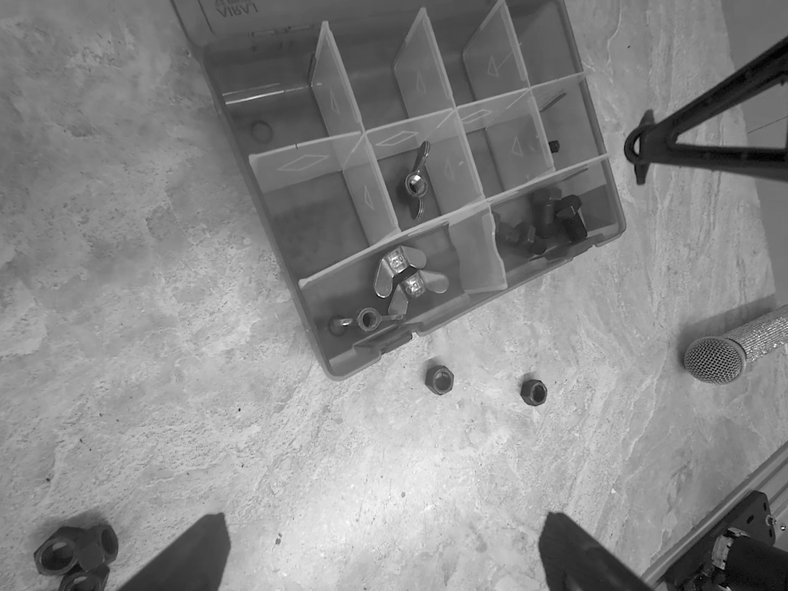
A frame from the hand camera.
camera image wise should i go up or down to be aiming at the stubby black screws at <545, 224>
Up
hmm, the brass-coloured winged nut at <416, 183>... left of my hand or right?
Right
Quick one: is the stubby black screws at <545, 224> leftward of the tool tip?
No
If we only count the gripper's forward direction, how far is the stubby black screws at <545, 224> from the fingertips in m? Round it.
0.27 m
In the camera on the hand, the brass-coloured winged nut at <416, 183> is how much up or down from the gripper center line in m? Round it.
Up: 0.06 m
